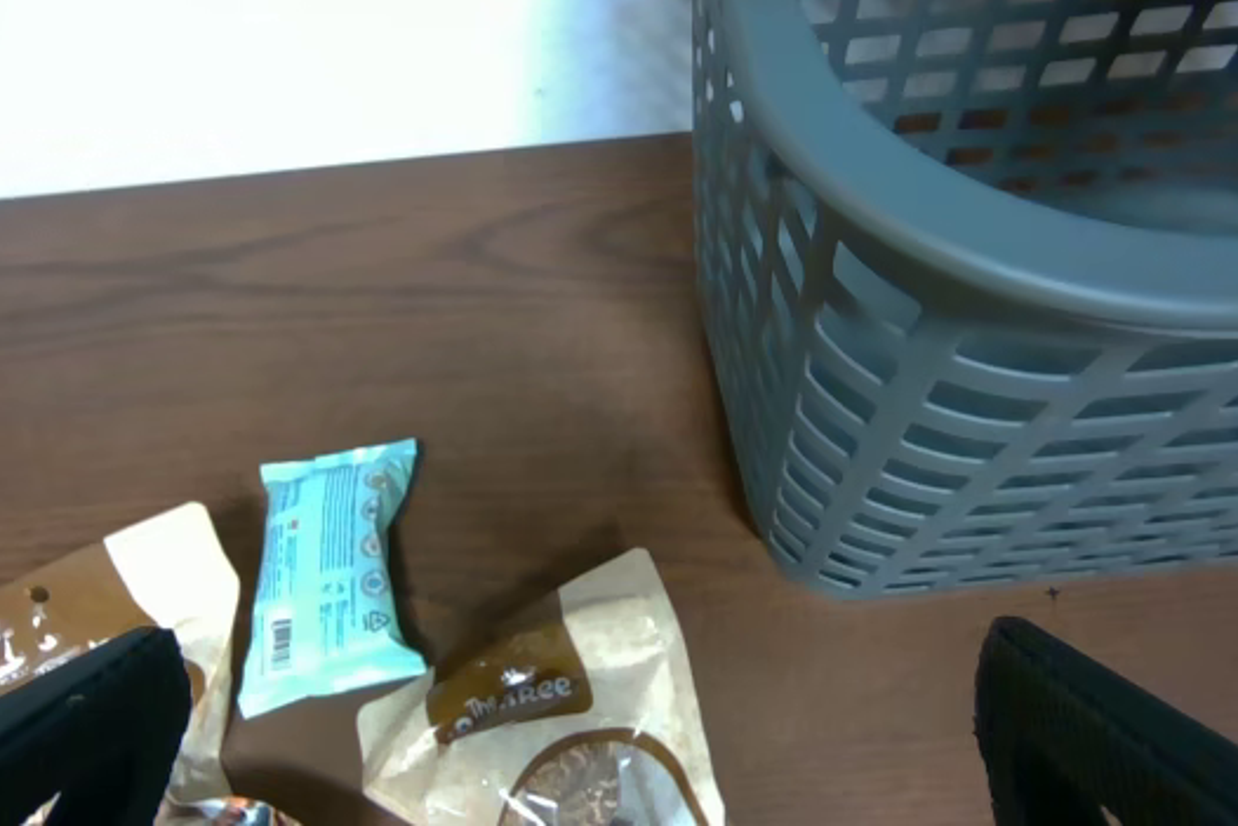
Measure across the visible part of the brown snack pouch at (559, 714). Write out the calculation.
Real span ~ 14.4 cm
Edge pixels: (366, 762), (690, 683)
Apparent span = sqrt((690 - 366)**2 + (762 - 683)**2) = 333 px
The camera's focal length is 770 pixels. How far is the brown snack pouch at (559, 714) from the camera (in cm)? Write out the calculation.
Depth = focal length * real span / apparent span = 770 * 14.4 / 333 = 33.3 cm
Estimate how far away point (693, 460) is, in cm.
42.1
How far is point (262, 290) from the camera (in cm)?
51.3
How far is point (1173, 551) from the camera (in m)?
0.301
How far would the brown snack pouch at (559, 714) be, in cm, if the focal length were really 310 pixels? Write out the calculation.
Depth = focal length * real span / apparent span = 310 * 14.4 / 333 = 13.4 cm
